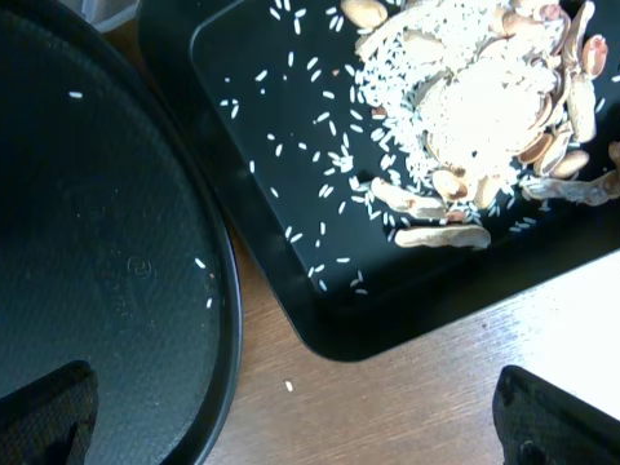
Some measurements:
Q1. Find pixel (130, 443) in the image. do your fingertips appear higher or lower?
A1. higher

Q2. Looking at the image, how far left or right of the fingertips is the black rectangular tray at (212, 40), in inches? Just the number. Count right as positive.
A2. -1.6

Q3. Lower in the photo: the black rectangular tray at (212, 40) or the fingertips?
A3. the fingertips

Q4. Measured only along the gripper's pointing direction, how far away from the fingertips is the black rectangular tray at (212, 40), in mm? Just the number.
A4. 154

